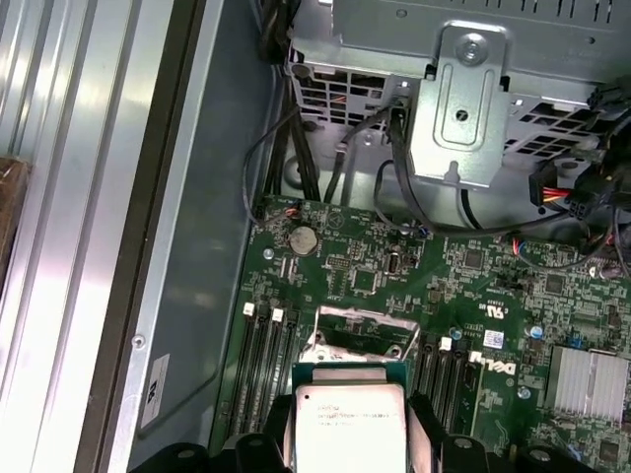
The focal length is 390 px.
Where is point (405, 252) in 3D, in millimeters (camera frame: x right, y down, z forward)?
(66, 7, 281)

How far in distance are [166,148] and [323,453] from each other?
0.13 metres

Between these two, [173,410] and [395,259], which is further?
[395,259]

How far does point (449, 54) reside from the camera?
0.21m

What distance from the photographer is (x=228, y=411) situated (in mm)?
279

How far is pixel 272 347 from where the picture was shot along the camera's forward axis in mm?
279

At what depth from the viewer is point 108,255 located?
1.063 feet

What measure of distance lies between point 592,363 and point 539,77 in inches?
7.54

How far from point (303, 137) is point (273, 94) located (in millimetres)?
38

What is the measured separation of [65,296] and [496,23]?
1.194 feet

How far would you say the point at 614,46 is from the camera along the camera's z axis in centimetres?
20.2

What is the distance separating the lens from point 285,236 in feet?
0.93

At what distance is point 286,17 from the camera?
20.8 cm

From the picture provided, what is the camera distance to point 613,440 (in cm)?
26.2

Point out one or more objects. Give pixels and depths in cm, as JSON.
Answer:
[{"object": "cpu", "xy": [350, 427], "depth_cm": 14.8}]

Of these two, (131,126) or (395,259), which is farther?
(131,126)

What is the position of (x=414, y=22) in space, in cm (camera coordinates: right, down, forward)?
(5.4, -11.9, 20.9)

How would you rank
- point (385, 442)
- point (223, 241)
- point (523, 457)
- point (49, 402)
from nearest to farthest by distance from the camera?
point (523, 457) → point (385, 442) → point (223, 241) → point (49, 402)
